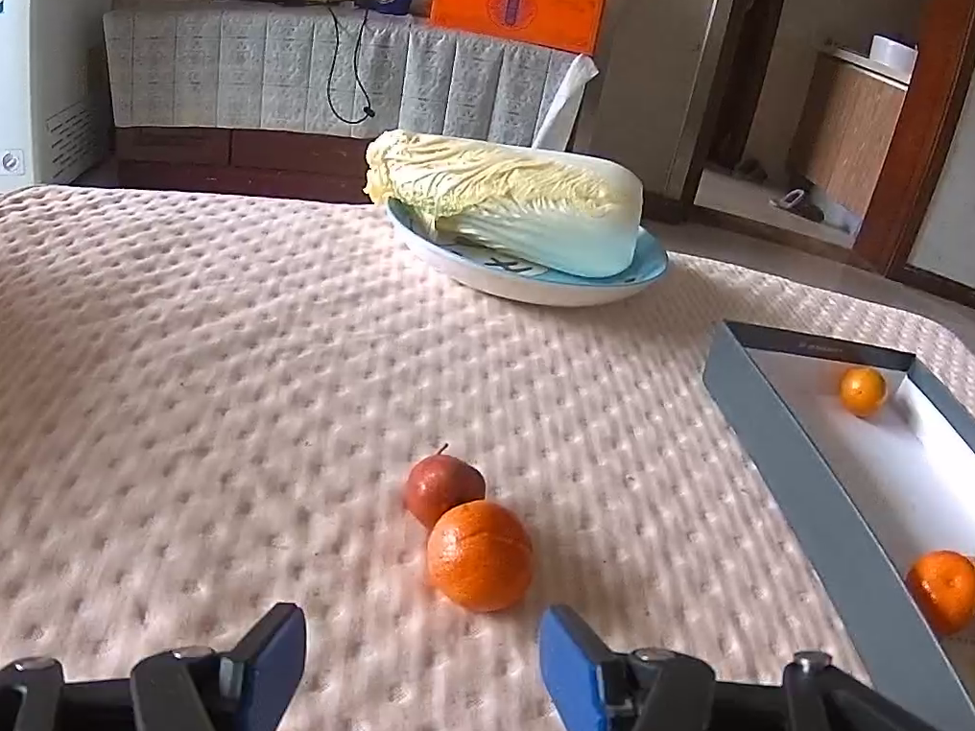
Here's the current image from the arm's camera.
In 'the orange fruit near [476, 546] is ___ the camera than the cabbage', which phrase, closer to or farther from, would make the sentence right?
closer to
Reading the image line by line, starting at the top like a page of text, which of the cabbage or the orange fruit near [476, 546] comes earlier?
the cabbage
Tearing strips off a print of this image starting at its top, which of the cabbage or the orange fruit near [476, 546] is torn away first?
the cabbage
